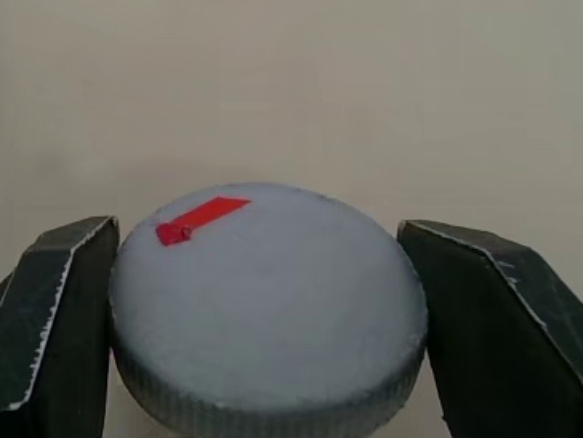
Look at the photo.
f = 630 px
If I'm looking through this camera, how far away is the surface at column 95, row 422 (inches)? 3.0 inches or so.
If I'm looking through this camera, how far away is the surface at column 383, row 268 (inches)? 3.6 inches or so.
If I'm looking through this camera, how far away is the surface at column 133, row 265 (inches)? 3.5 inches or so.
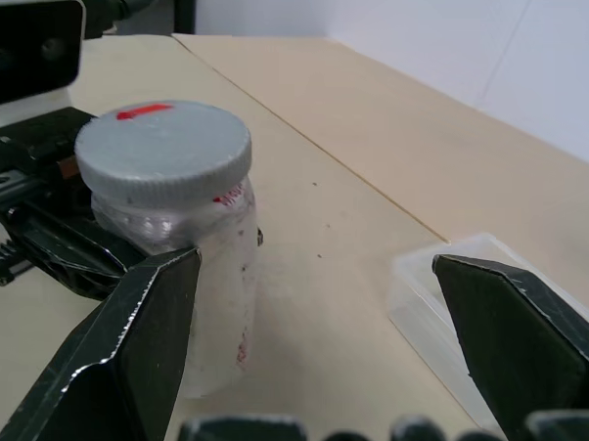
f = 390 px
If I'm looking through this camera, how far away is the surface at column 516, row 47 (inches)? 24.9 inches or so.
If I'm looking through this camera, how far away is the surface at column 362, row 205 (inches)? 14.6 inches or so.
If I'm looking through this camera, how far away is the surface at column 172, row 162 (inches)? 4.1 inches or so.
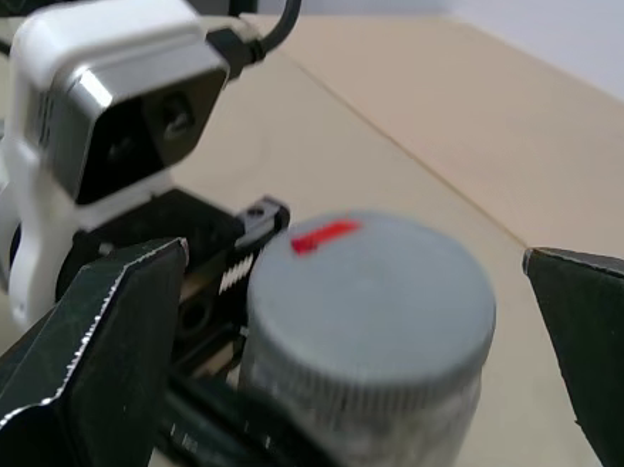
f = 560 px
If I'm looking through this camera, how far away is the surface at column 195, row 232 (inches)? 6.3 inches or so.
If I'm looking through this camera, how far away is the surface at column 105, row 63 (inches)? 4.7 inches or so.
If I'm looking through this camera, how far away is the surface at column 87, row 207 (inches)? 5.8 inches or so.
